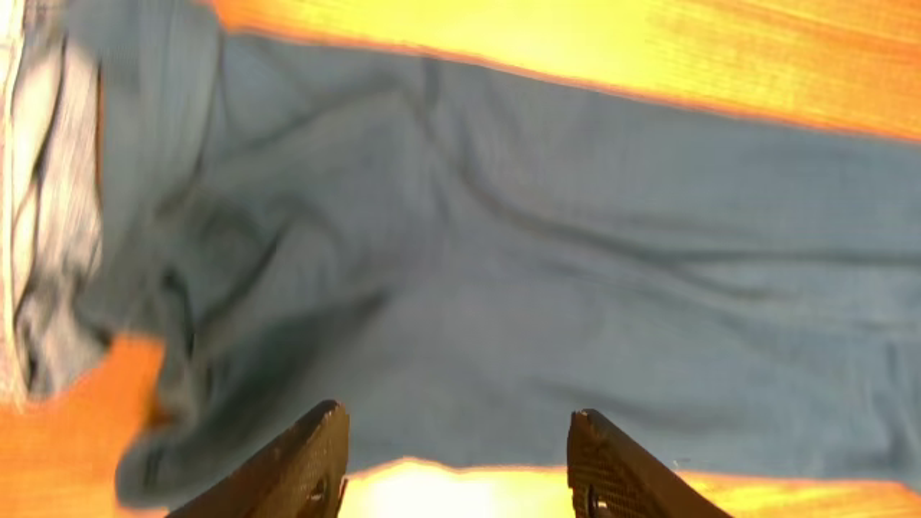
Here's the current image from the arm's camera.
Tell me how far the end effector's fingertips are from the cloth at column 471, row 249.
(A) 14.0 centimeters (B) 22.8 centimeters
B
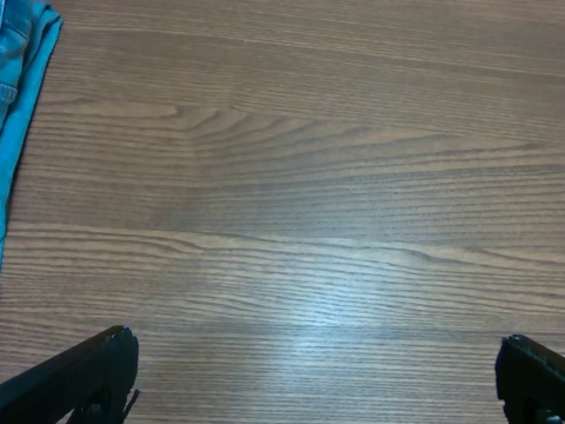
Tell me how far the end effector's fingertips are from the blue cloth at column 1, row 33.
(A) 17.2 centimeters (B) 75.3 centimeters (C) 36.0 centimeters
C
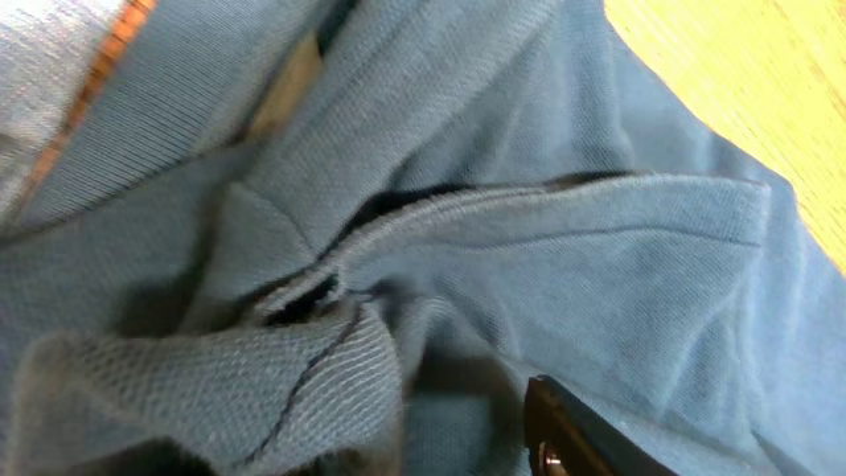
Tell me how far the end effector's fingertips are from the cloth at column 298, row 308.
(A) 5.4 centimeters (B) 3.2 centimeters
B
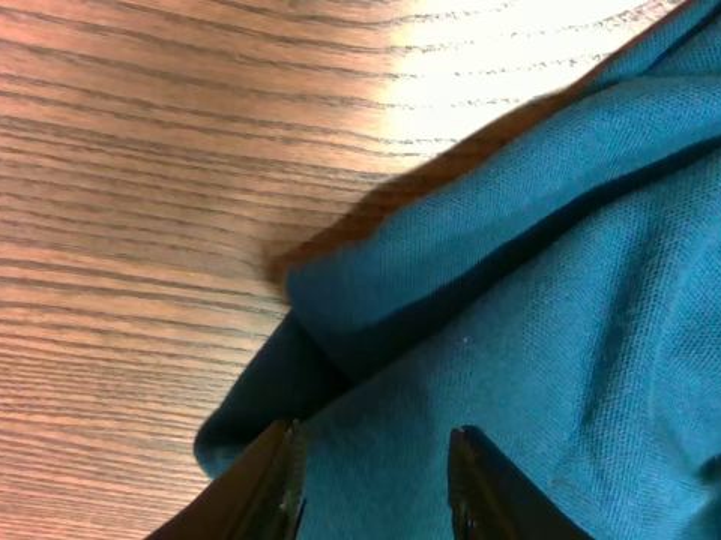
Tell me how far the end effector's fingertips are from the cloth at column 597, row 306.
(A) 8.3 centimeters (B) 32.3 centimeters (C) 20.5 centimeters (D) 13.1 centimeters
A
